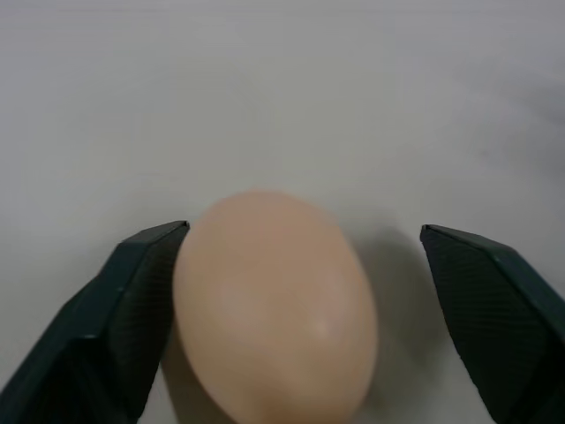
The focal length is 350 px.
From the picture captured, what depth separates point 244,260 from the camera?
0.07m

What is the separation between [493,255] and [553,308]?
0.01 m

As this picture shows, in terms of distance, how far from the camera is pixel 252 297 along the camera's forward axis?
0.210ft

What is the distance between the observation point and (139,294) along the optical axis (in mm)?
66

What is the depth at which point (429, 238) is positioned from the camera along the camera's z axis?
94mm

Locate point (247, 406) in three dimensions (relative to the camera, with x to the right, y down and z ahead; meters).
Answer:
(-0.006, 0.035, 0.062)

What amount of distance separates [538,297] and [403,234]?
49 mm

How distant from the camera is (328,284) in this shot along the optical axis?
0.225 ft

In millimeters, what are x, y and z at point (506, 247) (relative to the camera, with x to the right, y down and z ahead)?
(47, 7, 72)

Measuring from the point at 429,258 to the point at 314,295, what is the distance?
4.3 cm

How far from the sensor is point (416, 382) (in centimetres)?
8.0

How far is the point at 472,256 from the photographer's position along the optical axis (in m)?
0.07

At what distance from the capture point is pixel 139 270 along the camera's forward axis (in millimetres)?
66

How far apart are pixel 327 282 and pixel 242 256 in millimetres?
17

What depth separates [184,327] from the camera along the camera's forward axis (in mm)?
69

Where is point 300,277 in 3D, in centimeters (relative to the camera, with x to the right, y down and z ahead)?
(0.3, 1.2, 6.7)
